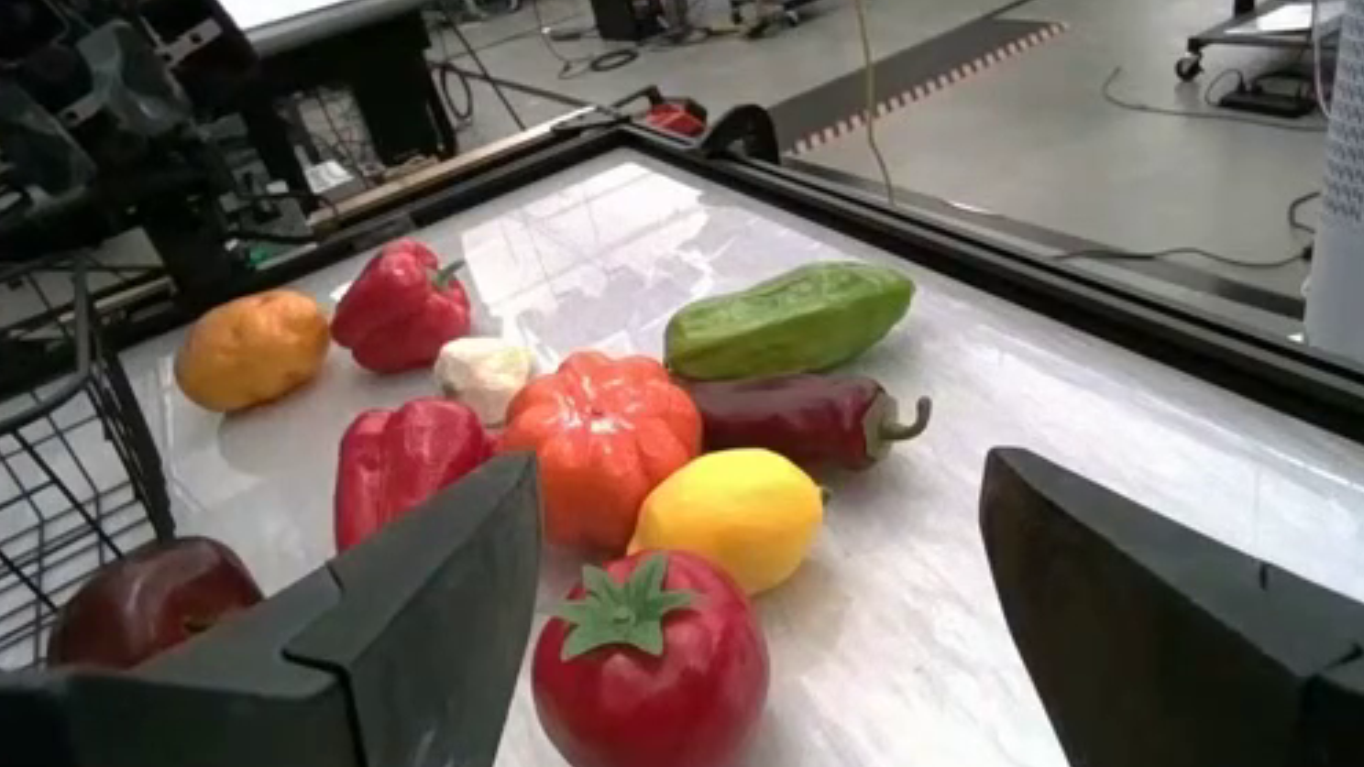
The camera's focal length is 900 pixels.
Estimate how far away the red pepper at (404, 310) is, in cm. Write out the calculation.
True size ≈ 7.8 cm
Edge pixels: (357, 358), (448, 267)
Size in pixels = √((448 − 357)² + (358 − 267)²) = 129 px
Distance from the camera = focal length × true size / size in pixels = 900 × 7.8 / 129 = 54.4 cm
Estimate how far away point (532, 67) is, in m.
4.832
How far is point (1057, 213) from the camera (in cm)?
252.5
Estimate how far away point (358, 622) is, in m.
0.066
